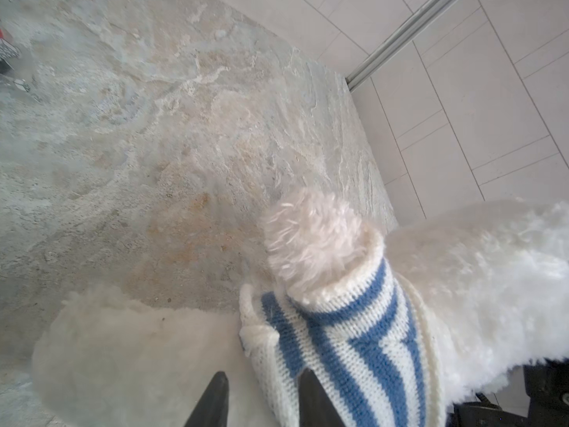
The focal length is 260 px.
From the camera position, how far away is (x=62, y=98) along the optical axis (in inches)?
9.68

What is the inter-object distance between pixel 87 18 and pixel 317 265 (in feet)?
1.256

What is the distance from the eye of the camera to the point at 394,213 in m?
0.703

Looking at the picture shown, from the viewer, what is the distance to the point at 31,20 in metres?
0.254

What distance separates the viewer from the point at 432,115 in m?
0.717

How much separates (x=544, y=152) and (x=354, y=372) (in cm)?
70.4

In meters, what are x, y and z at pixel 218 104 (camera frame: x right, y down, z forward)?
(-0.102, -0.151, 0.396)

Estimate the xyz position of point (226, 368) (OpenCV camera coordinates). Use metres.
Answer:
(-0.027, 0.067, 0.114)

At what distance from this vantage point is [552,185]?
1.874 feet

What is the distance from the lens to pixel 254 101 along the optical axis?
0.461 meters

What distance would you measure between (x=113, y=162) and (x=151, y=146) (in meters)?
0.048

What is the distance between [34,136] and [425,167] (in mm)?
773

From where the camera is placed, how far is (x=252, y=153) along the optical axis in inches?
16.05

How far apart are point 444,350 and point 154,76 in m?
0.389

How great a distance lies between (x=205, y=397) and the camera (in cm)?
7.2

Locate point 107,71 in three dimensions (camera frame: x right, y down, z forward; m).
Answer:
(-0.201, -0.149, 0.291)

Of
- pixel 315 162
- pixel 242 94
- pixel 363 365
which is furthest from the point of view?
pixel 315 162

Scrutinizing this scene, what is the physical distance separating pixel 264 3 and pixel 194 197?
1.581 feet

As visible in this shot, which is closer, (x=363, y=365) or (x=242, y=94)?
(x=363, y=365)

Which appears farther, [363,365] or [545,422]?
[545,422]

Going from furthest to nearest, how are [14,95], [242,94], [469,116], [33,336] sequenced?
[469,116]
[242,94]
[14,95]
[33,336]

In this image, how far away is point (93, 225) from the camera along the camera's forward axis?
8.75 inches
